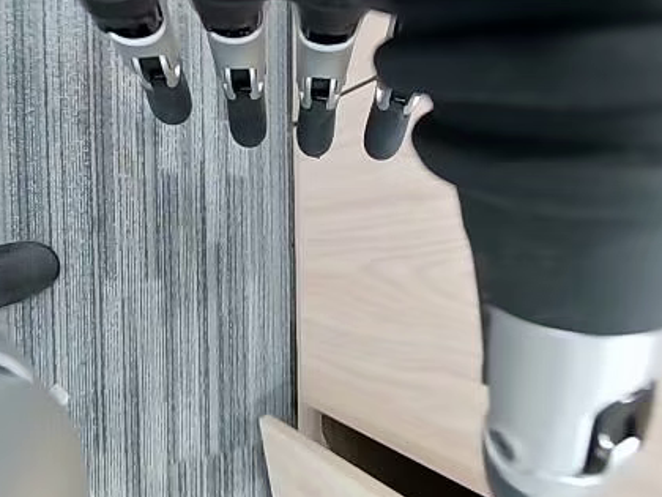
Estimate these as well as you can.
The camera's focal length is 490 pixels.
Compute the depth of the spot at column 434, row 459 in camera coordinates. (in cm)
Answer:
50.0 cm from the camera.
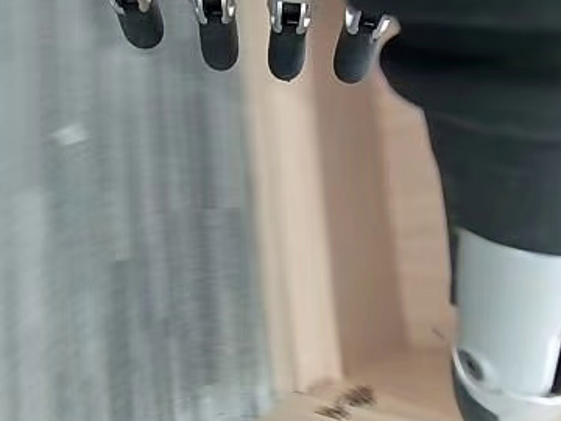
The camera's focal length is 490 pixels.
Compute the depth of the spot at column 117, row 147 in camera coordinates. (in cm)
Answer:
68.3 cm from the camera.
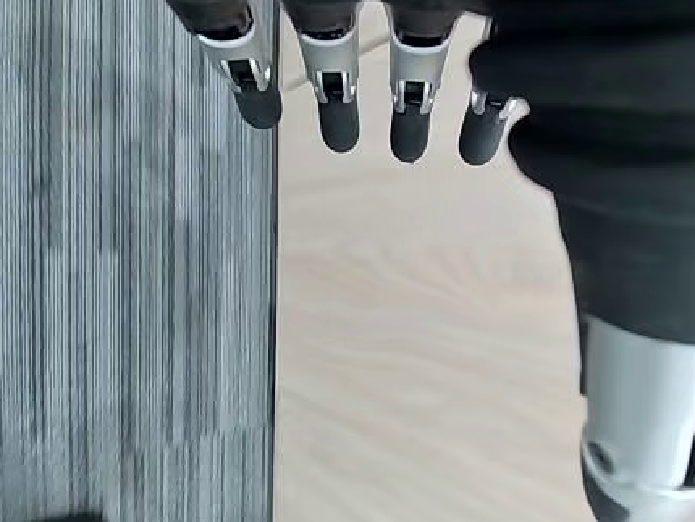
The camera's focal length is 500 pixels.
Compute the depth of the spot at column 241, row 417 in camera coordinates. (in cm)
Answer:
71.3 cm from the camera.
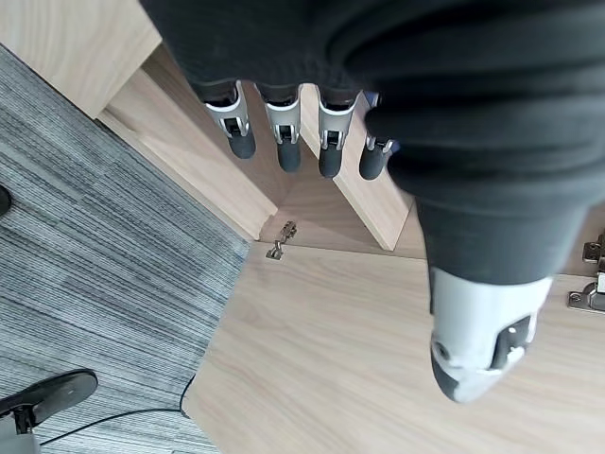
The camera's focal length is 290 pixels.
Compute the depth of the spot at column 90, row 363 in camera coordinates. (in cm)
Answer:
56.5 cm from the camera.
